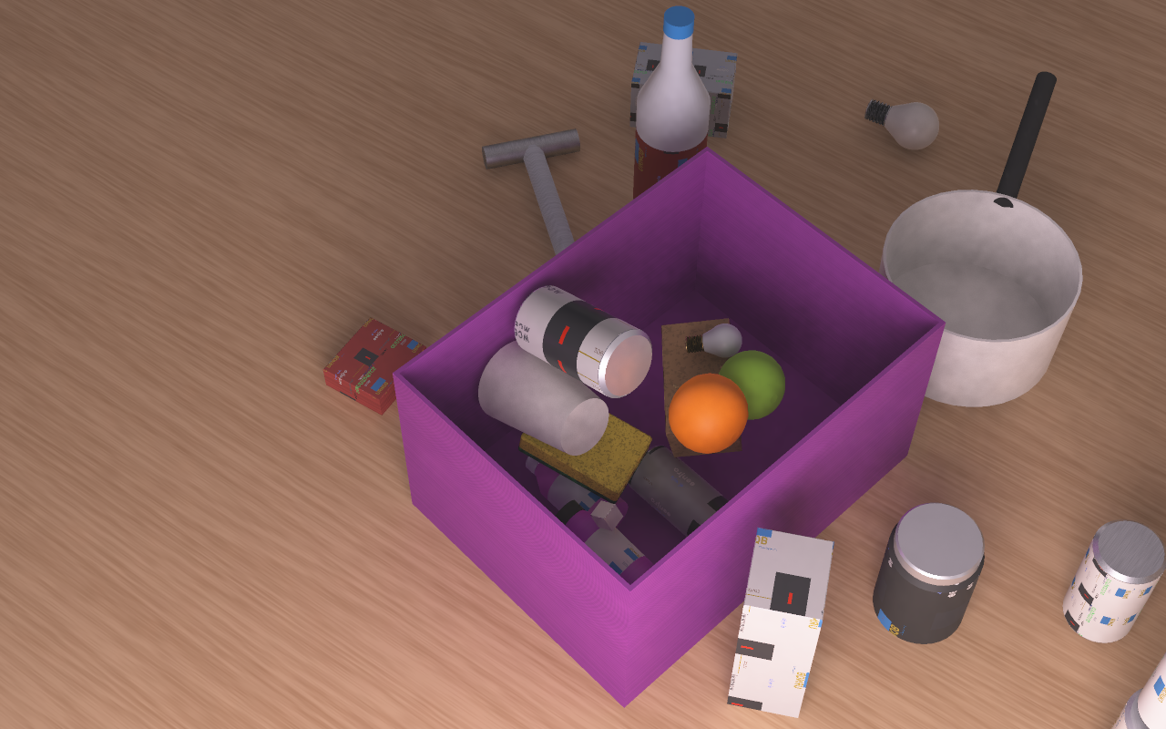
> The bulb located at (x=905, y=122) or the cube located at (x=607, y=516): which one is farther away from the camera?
The bulb
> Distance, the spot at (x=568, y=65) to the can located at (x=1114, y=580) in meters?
0.92 m
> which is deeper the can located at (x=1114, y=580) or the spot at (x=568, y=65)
The spot at (x=568, y=65)
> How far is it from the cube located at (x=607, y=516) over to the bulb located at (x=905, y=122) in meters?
0.65 m
